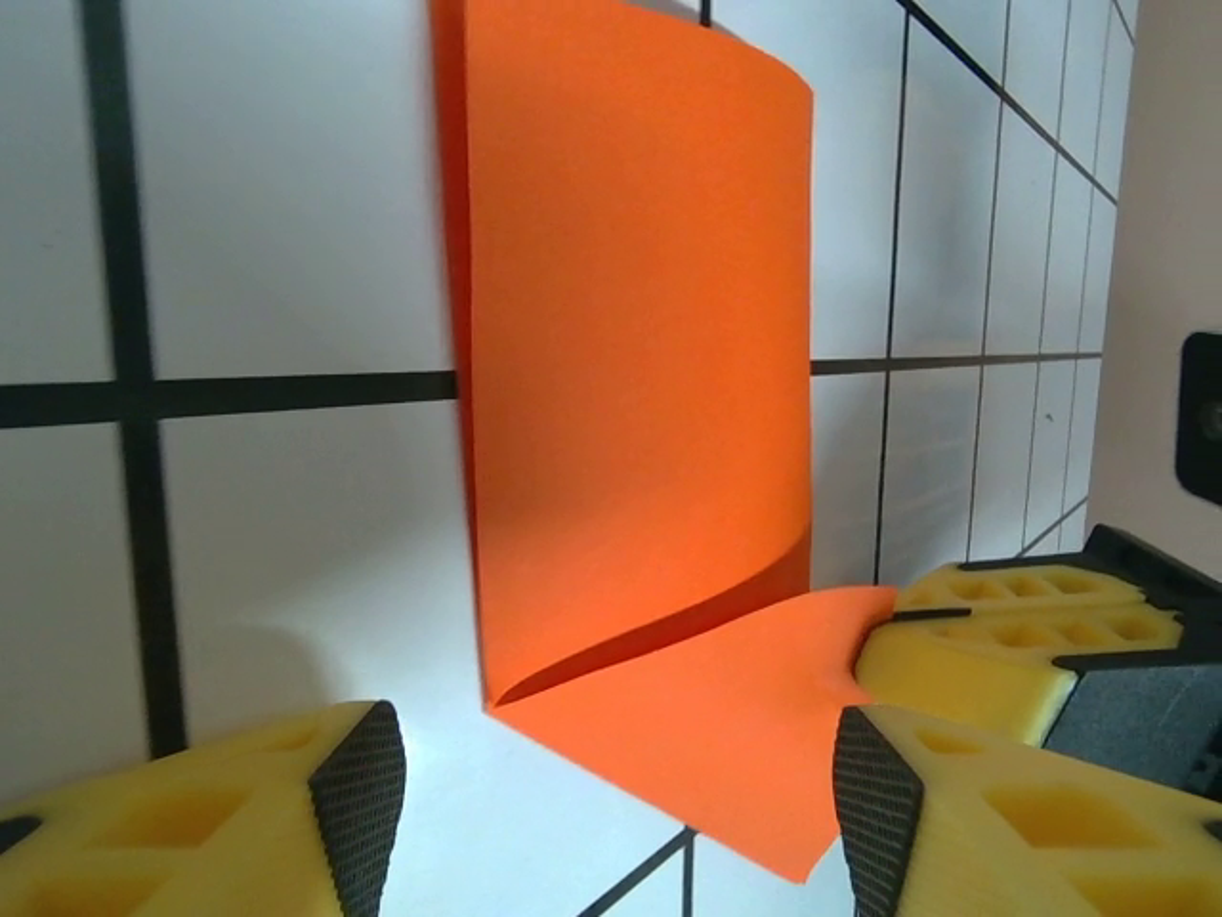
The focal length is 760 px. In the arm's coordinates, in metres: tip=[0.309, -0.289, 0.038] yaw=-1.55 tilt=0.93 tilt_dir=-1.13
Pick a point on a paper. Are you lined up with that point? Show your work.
Paper: at (640, 384)
Where the gripper would land if lowered vertically: (464, 677)
Offset right in the picture ≈ 0.037 m
Offset up in the picture ≈ 0.042 m
Picture right, in the arm's axes = (cos(yaw), sin(yaw)) = (cos(-1.55), sin(-1.55)) = (0.021, -1.000)
Picture up, in the arm's axes = (-sin(yaw), cos(yaw)) = (1.000, 0.021)
Move = offset right × picture right + offset up × picture up = 0.037 × (0.021, -1.000) + 0.042 × (1.000, 0.021) = (0.043, -0.036) m
New position = tip + move = (0.309, -0.289) + (0.043, -0.036) = (0.352, -0.325) m
Length of the move = √(0.043² + (-0.036)²) = 0.056 m
Lined up (within 0.02 m)? 0.056 ≥ 0.02, so no
